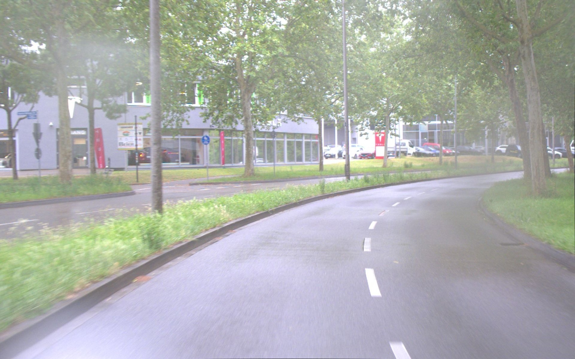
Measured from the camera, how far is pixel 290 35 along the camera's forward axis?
6452cm

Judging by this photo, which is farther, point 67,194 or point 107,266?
point 67,194

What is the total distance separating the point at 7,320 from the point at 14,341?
1.33 ft

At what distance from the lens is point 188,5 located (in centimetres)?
4298

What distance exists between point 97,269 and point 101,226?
5955 millimetres

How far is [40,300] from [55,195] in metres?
26.2

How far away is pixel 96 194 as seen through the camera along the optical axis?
37.8 meters

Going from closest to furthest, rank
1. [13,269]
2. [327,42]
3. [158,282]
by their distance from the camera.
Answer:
1. [13,269]
2. [158,282]
3. [327,42]

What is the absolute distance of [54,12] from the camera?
126 ft

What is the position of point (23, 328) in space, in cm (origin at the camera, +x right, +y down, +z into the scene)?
(-216, 125, 847)

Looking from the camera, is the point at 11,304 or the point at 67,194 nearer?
the point at 11,304

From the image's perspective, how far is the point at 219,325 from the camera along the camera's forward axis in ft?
32.1

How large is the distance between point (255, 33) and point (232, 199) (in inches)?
1605

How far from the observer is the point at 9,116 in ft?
248

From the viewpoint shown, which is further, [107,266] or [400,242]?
[400,242]

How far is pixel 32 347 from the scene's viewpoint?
8242 millimetres

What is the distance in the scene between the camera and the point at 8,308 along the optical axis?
28.8 ft

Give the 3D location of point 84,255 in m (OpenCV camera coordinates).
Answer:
(-2.49, 0.98, 12.68)

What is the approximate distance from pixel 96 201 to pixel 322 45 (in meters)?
34.6

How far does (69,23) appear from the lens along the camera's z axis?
134ft

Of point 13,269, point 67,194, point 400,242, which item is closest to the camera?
point 13,269

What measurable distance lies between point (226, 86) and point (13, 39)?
2747 cm

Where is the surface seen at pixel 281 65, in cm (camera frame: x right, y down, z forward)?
(-25, -698, 6548)
